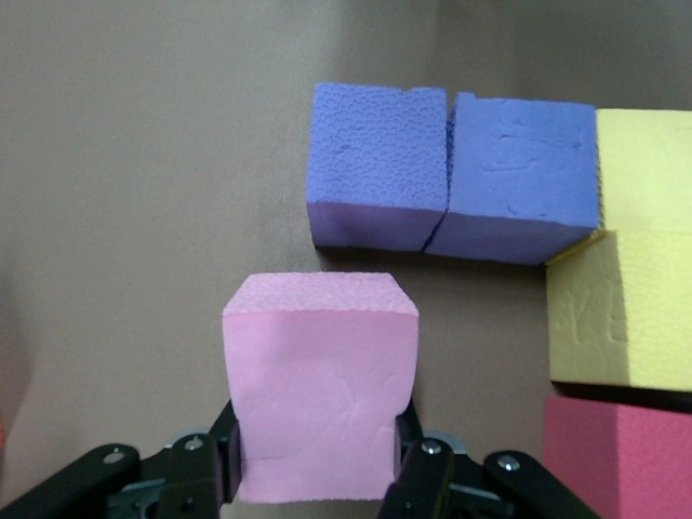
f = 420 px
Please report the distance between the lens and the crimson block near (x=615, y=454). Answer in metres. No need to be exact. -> 0.15 m or so.
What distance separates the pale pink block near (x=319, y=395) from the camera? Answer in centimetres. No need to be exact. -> 13 cm from the camera.
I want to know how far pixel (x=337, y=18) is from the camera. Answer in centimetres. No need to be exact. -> Close to 27 cm.
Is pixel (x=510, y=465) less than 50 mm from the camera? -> No
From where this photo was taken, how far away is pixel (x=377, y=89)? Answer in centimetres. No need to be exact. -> Looks like 19 cm.
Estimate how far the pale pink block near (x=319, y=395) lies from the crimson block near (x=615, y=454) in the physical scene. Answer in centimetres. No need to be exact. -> I'd say 11 cm.
